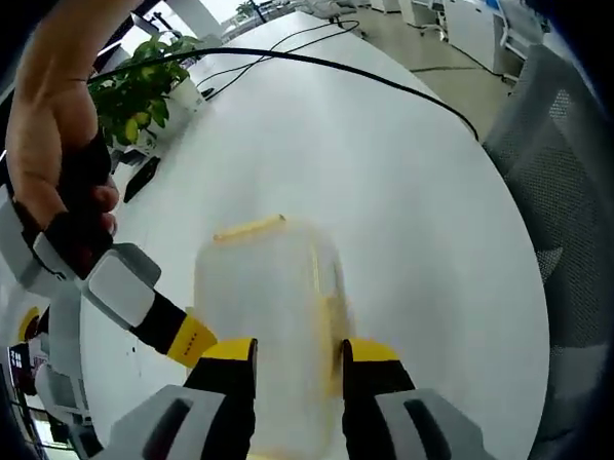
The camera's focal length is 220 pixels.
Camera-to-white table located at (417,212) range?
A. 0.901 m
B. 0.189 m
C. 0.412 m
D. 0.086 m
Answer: B
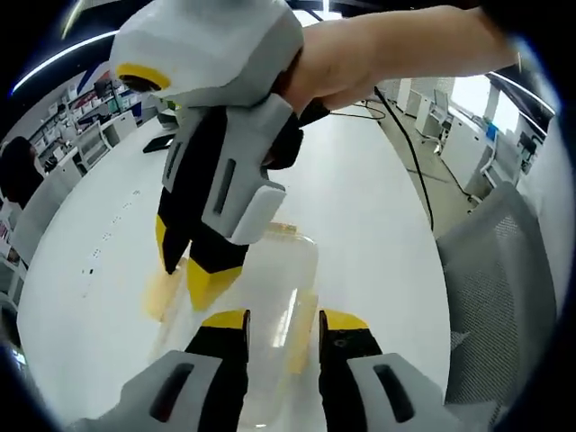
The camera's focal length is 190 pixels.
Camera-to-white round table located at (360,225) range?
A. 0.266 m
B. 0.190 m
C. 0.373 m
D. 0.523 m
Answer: A
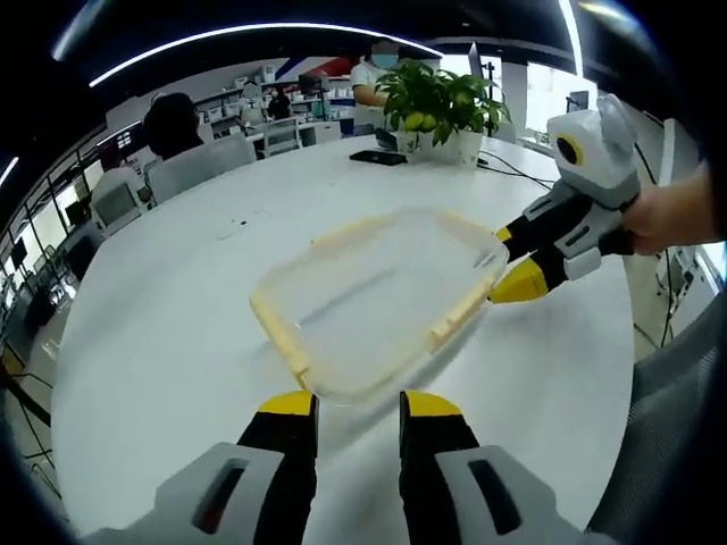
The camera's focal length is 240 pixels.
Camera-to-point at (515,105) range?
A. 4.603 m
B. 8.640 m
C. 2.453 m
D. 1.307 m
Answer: C
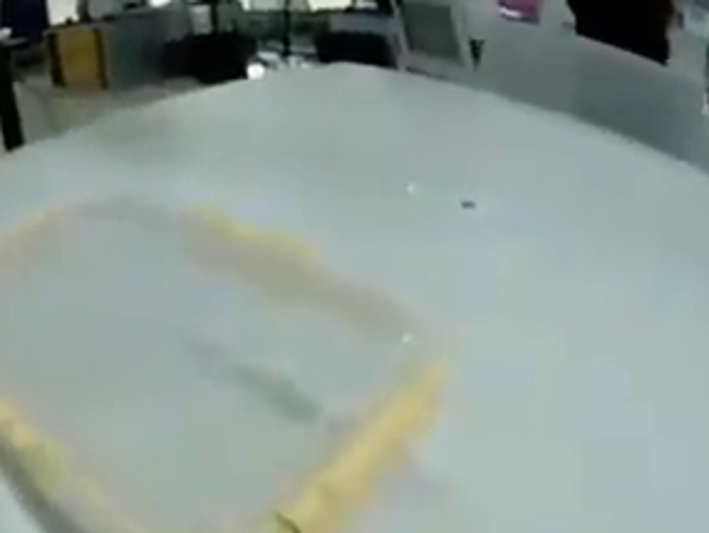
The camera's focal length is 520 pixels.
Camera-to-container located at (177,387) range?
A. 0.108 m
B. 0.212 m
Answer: B
